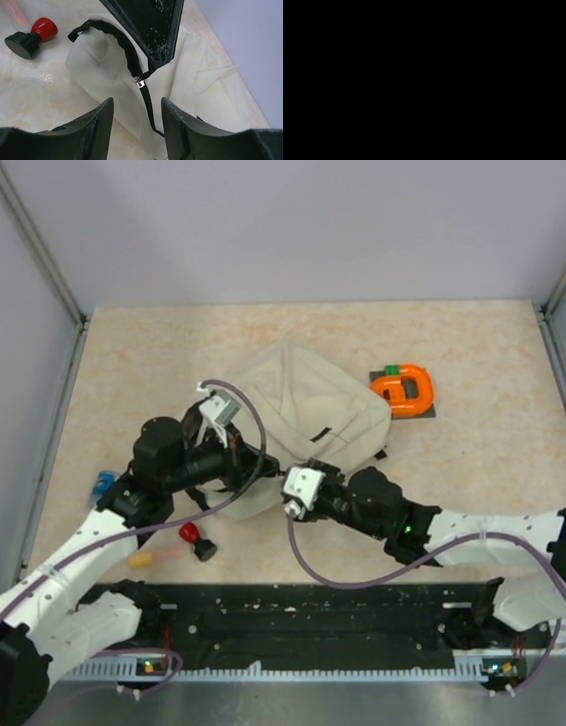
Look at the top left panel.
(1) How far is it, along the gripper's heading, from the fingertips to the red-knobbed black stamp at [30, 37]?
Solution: 11.9 centimetres.
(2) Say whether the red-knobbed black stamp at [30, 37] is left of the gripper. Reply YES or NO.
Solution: YES.
